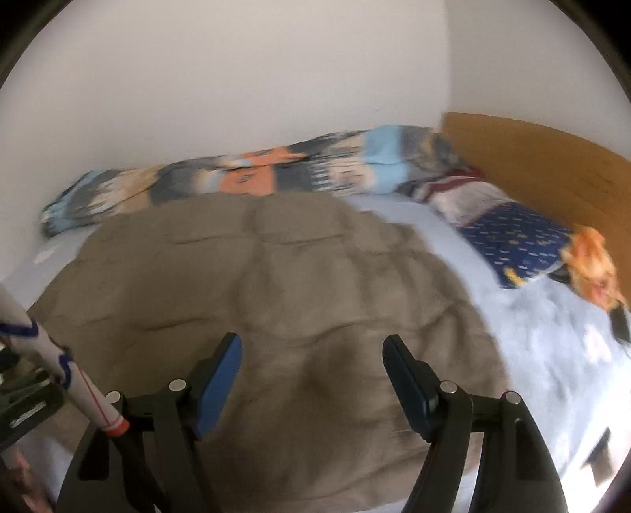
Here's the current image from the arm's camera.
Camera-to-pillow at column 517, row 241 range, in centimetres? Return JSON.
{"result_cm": 39.9}

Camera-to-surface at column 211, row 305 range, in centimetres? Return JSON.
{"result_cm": 15.2}

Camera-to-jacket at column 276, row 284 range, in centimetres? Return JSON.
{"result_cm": 16.9}

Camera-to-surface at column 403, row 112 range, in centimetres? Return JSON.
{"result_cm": 100.9}

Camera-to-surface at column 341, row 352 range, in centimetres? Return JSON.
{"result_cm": 14.0}

